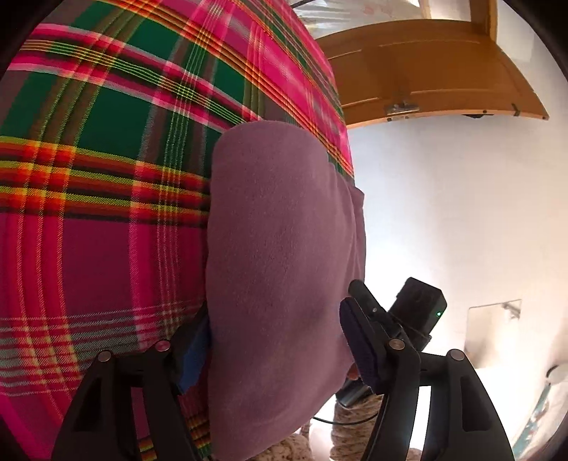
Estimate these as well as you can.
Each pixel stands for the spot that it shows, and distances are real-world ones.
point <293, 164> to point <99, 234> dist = 4.0 inches
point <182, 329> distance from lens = 3.5 inches
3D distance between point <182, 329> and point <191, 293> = 1.1 inches
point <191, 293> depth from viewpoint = 4.4 inches
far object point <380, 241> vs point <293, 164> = Point <380, 241>
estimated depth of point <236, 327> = 3.8 inches
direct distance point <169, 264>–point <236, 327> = 1.9 inches
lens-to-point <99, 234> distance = 2.8 inches
